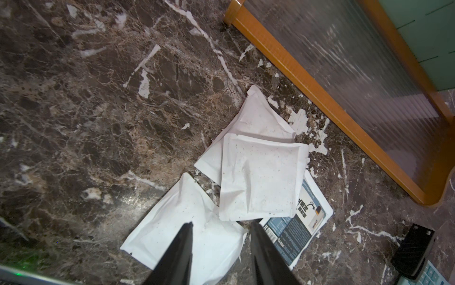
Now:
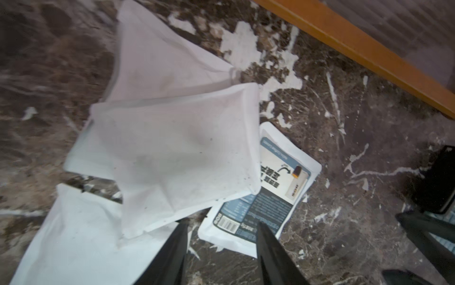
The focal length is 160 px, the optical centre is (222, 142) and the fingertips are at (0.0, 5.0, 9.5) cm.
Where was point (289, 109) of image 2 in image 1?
[318, 165]
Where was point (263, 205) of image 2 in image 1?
[294, 229]
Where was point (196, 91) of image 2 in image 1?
[275, 140]
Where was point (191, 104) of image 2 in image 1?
[274, 146]
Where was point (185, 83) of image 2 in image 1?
[271, 134]
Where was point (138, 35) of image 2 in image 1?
[255, 103]
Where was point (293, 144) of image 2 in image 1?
[319, 189]
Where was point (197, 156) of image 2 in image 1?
[270, 178]
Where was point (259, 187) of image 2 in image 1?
[294, 213]
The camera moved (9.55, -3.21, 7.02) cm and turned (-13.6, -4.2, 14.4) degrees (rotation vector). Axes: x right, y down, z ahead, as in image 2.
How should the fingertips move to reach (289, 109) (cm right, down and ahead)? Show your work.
Same point in image 1: (318, 165)
Lens distortion: small
Corrected for the turn = (318, 165) rotated by (13.6, 4.2, -14.4) degrees = (334, 100)
Shift in x = 334 − 289 = 45 px
Pixels from centre = 334 − 222 = 112 px
Depth = (focal length × move right − pixels from centre × move ahead) ÷ shift = (160 × 9.55 − 112 × 7.02) ÷ 45 = (1528 − 786.24) ÷ 45 = 741.76 ÷ 45 = 16.5 cm
Right of the camera ≈ 7.0 cm
Down from the camera ≈ -3.2 cm
Offset = (right, down, depth) − fingertips = (7.0, -3.2, 16.5) − (0.0, 5.0, 9.5) = (7.0, -8.2, 7.0) cm
Would closing now pinch that exact spot? no
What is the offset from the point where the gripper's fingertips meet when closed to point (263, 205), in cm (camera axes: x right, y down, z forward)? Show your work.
Same point in image 1: (294, 229)
Lens distortion: small
Corrected for the turn = (294, 229) rotated by (13.6, 4.2, -14.4) degrees = (316, 167)
Shift in x = 316 − 263 = 53 px
Pixels from centre = 316 − 222 = 94 px
Depth = (focal length × move right − pixels from centre × move ahead) ÷ shift = (160 × 9.55 − 94 × 7.02) ÷ 53 = (1528 − 659.88) ÷ 53 = 868.12 ÷ 53 = 16.4 cm
Right of the camera ≈ 4.3 cm
Down from the camera ≈ 6.1 cm
Offset = (right, down, depth) − fingertips = (4.3, 6.1, 16.4) − (0.0, 5.0, 9.5) = (4.3, 1.1, 6.9) cm
Would closing now pinch that exact spot? no
